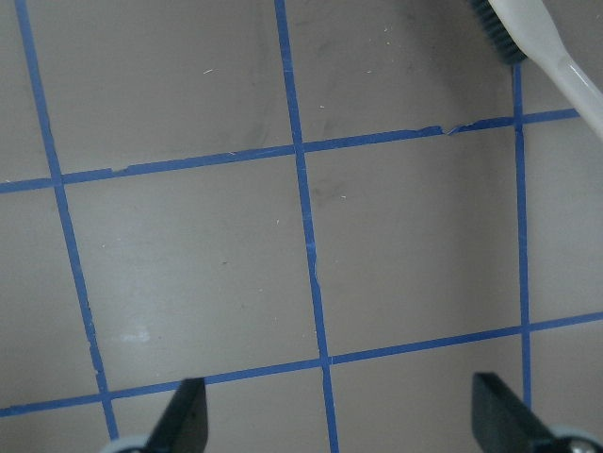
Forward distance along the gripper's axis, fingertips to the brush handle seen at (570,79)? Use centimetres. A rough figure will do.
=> 26 centimetres.
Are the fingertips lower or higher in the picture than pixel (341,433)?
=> Higher.
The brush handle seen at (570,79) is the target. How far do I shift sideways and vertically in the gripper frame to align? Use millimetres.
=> Right: 231 millimetres, up: 168 millimetres.
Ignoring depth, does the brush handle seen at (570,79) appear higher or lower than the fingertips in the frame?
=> Higher.
